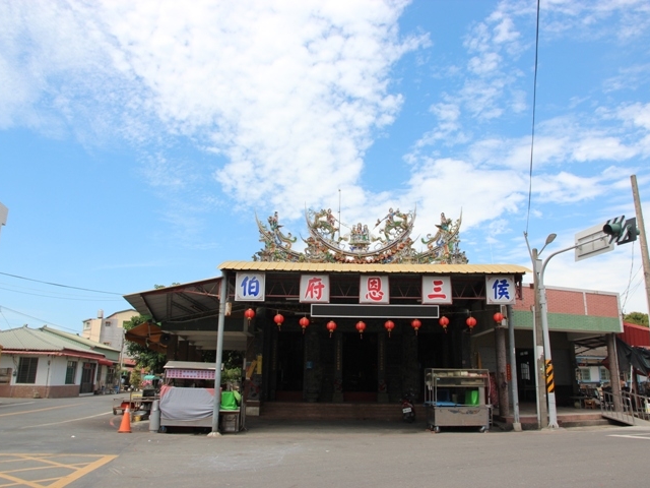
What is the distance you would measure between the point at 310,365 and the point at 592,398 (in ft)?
44.7

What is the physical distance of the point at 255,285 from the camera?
630 inches

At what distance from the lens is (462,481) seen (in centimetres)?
815

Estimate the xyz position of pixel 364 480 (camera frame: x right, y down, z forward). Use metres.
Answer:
(0.61, 3.70, 8.35)

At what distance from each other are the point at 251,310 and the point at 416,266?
519 cm

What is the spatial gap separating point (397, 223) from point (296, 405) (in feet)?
27.8

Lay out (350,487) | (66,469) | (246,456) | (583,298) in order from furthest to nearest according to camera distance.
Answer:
(583,298)
(246,456)
(66,469)
(350,487)

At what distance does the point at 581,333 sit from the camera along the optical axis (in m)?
22.5

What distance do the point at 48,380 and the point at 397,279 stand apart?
29.6 m

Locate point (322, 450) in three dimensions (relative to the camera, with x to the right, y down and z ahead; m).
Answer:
(-0.05, 4.58, 11.81)

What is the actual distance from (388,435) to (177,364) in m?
6.66

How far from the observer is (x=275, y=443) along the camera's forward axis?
43.4 ft

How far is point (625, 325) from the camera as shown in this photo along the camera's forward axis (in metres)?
21.6

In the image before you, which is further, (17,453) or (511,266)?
(511,266)

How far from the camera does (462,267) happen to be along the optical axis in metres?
16.3

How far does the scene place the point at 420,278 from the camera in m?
16.9

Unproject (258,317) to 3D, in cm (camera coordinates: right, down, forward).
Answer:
(-276, 307, 2224)

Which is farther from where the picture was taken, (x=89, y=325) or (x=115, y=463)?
(x=89, y=325)

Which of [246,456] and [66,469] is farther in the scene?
[246,456]

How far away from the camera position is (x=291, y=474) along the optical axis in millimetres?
8886

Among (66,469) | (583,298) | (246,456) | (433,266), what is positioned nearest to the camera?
(66,469)

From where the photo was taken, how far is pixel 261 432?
15.8 meters

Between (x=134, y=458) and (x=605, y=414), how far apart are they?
15.9 m
